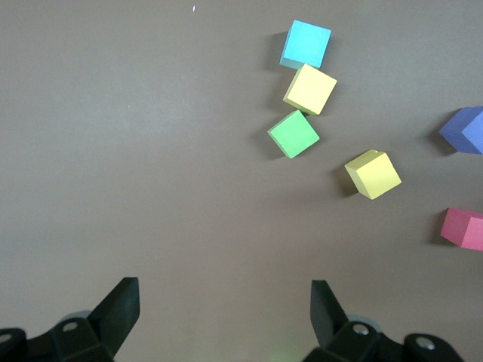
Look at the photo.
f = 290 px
Question: Does the yellow block at pixel x=311, y=88 measure wider than 40 mm across?
(A) No
(B) Yes
Answer: B

Question: Does the green block at pixel x=294, y=135 measure wider than 30 mm across?
(A) No
(B) Yes
Answer: B

Question: Does the cube at pixel x=373, y=173 measure wider than 40 mm across?
(A) No
(B) Yes
Answer: B

Question: i need the depth for the purple block at pixel x=462, y=131
(A) 490 mm
(B) 244 mm
Answer: A

Question: Find the distance between the purple block at pixel x=462, y=131 and the cube at pixel x=373, y=173.
(A) 163 mm
(B) 80 mm
Answer: A

Question: Distance of the cube at pixel x=373, y=173 from the lens?
(A) 71 mm
(B) 262 mm
(C) 136 mm
(D) 504 mm
Answer: D

